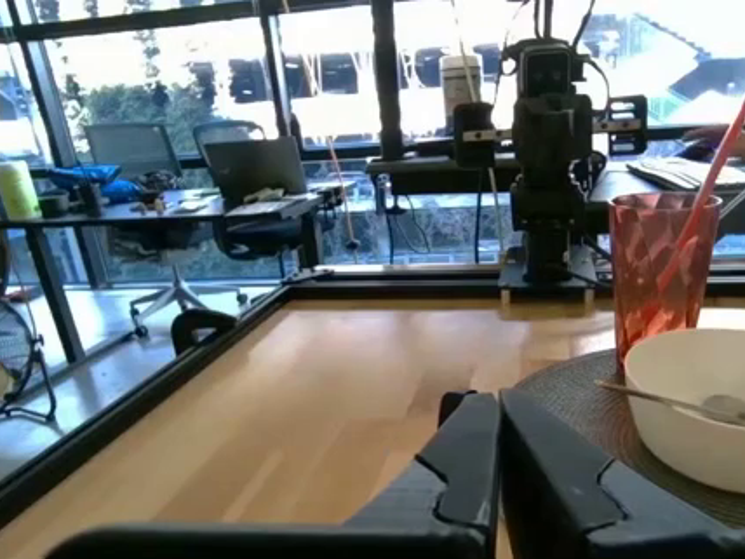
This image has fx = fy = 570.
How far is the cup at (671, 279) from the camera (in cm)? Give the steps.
Real size: about 7.9 cm
Edges: (612, 282), (708, 278)
Apparent size = sqrt((708 - 612)^2 + (282 - 278)^2) = 96 px
Distance = focal length * real size / apparent size = 570 * 7.9 / 96 = 46.9 cm
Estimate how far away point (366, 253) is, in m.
3.12
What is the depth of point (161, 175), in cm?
325.2
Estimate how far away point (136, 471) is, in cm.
43.8
